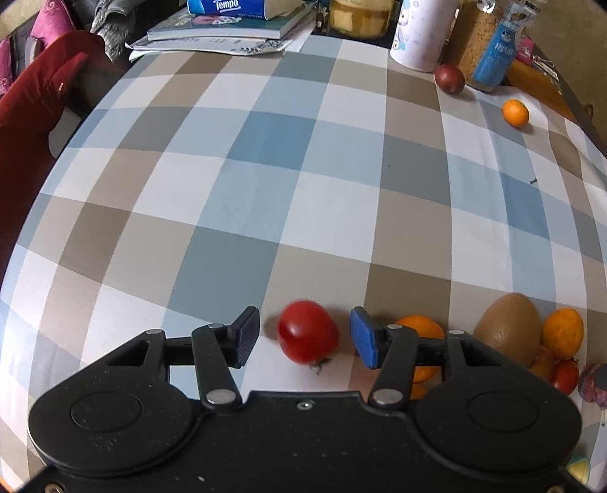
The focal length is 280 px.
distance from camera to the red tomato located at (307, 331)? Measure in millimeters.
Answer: 142
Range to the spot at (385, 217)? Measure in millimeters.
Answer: 209
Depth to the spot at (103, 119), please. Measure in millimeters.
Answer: 252
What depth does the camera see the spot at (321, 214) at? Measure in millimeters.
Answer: 208
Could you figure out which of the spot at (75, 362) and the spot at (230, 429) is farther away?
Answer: spot at (75, 362)
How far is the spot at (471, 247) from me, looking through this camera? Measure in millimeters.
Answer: 202
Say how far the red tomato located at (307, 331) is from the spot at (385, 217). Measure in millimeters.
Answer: 112
